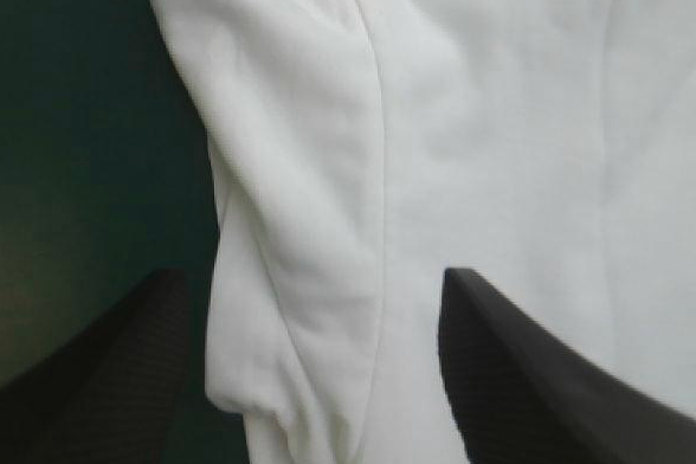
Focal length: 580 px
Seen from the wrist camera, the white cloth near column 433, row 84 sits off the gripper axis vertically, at 0.9 inches up.
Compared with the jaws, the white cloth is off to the right.
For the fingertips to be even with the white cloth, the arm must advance 4.0 inches.
